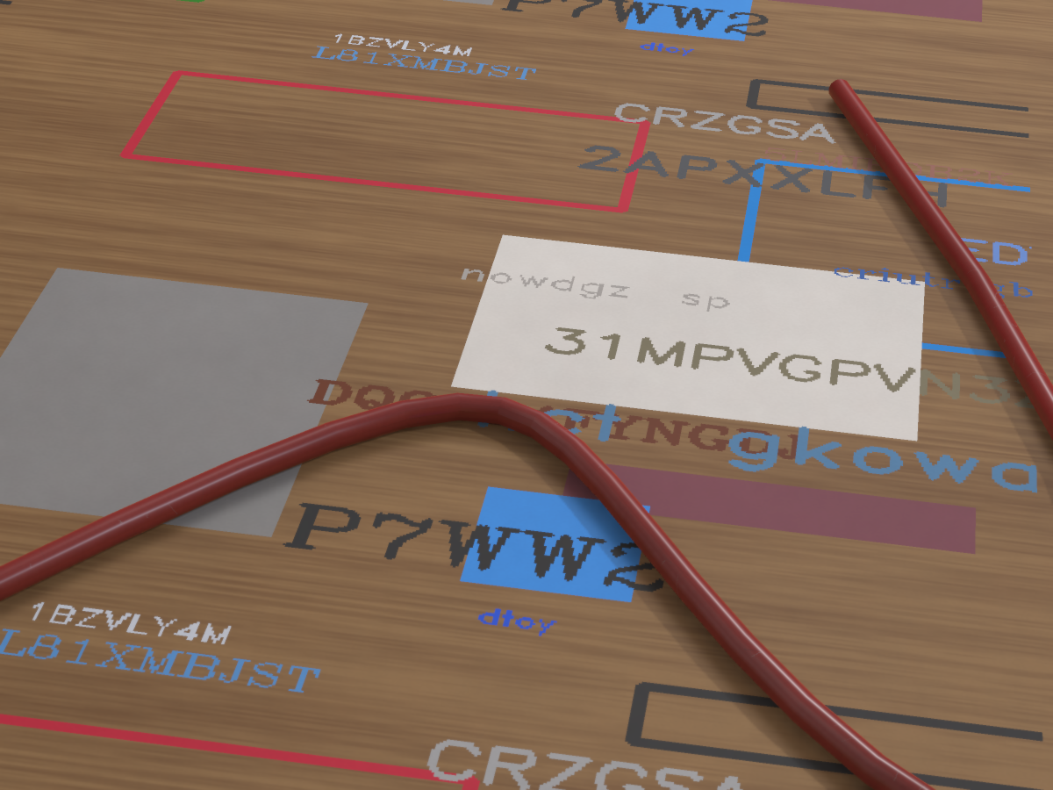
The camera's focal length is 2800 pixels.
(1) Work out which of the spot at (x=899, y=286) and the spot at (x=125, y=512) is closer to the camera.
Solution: The spot at (x=125, y=512)
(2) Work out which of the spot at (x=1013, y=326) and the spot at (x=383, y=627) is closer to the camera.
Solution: The spot at (x=383, y=627)
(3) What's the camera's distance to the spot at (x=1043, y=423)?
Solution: About 669 mm
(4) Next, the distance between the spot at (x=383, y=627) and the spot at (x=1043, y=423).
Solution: About 179 mm
